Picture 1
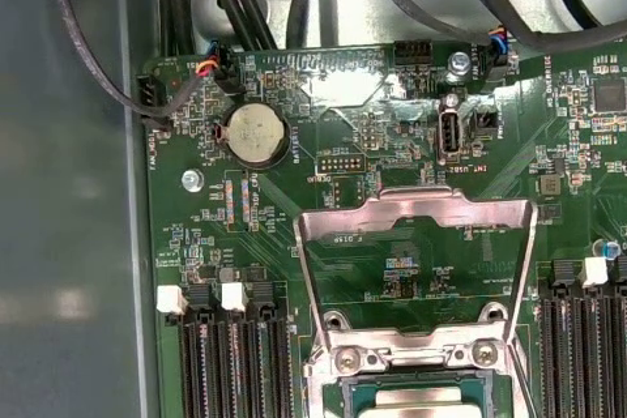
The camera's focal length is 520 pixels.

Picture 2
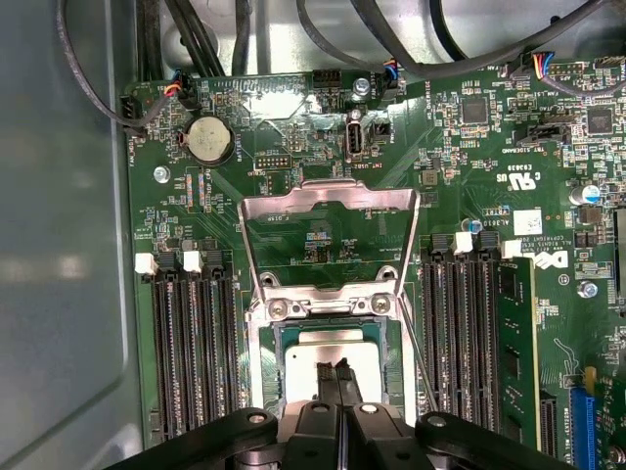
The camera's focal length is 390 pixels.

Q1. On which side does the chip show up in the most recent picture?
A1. Right.

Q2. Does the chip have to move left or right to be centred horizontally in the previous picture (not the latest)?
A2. Left.

